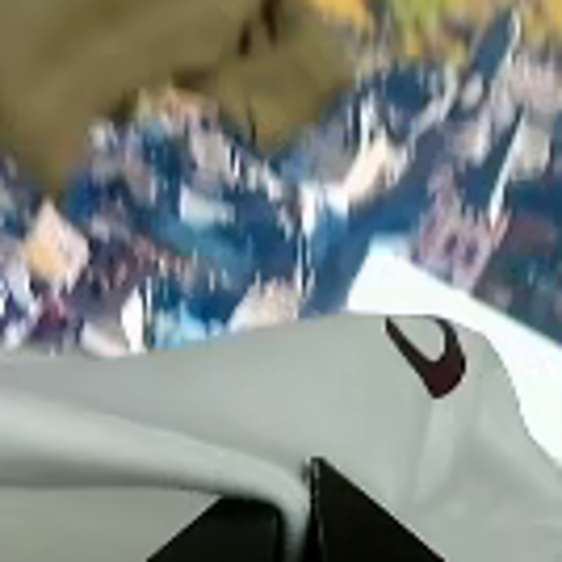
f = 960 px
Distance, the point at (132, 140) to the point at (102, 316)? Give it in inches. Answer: Close to 5.1 inches.
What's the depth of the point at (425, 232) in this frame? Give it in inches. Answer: That's 26.5 inches.
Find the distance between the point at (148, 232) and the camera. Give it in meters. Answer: 0.664 meters or so.
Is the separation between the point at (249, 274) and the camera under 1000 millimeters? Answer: yes
